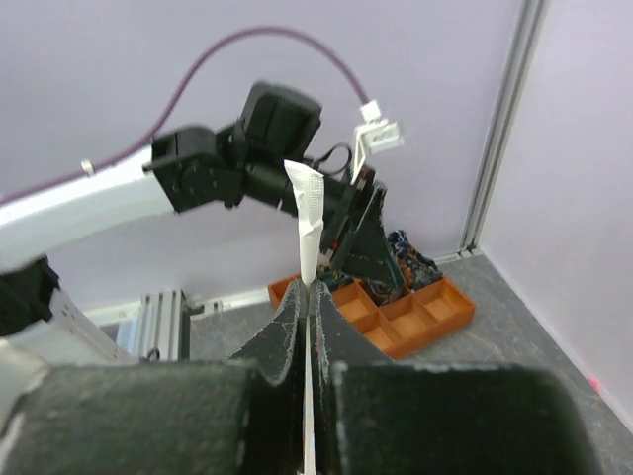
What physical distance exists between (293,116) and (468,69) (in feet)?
1.68

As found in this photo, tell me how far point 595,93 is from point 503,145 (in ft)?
0.73

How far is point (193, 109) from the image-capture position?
648 millimetres

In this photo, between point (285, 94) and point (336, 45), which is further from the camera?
point (336, 45)

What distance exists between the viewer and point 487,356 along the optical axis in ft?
2.41

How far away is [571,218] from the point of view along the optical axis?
678 mm

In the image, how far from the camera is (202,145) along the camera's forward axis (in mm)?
359

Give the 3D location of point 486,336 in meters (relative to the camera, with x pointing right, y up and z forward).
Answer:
(0.341, -0.196, 0.766)

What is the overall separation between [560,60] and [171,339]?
34.72 inches

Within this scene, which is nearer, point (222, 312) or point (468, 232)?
point (222, 312)

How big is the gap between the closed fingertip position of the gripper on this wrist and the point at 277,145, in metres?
0.24

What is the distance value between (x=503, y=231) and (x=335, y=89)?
0.50m

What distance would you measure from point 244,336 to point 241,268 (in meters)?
0.17

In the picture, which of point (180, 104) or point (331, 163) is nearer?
point (180, 104)

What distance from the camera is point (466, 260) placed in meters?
0.93

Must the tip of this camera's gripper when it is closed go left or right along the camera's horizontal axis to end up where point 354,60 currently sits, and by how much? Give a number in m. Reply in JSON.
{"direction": "right", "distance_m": 0.069}

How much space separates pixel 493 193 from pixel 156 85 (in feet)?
2.38

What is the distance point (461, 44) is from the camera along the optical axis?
0.67m

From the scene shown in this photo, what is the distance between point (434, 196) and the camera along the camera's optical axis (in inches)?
34.83

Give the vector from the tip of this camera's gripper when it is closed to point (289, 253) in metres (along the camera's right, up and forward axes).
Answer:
(-0.057, -0.015, 0.749)

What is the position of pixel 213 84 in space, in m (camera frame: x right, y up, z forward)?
(-0.166, 0.251, 0.629)

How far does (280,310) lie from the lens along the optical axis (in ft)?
0.38

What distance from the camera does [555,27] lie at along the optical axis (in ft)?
2.07

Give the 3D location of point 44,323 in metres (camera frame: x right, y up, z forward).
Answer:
(-0.292, -0.091, 0.412)

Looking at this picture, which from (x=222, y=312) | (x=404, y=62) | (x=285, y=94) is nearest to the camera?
(x=285, y=94)

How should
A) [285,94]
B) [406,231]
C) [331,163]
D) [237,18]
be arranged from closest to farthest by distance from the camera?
[285,94], [237,18], [331,163], [406,231]

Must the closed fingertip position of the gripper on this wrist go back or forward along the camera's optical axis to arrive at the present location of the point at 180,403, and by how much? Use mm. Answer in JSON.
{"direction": "back", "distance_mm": 117}
